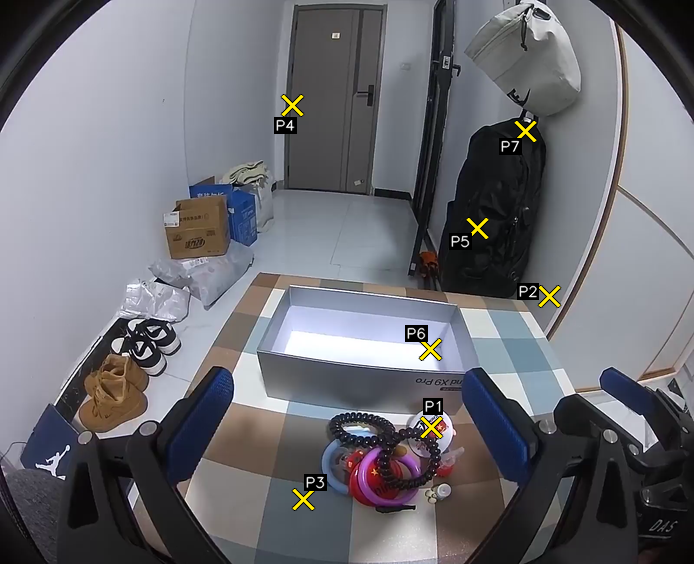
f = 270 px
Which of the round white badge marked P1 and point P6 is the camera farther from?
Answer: Point P6
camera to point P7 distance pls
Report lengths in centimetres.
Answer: Approximately 38.9 centimetres
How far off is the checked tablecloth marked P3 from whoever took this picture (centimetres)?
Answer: Approximately 15.3 centimetres
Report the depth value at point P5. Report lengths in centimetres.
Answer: Approximately 49.9 centimetres
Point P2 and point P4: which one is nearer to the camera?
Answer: Point P2
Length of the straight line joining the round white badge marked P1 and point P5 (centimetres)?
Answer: Approximately 44.5 centimetres
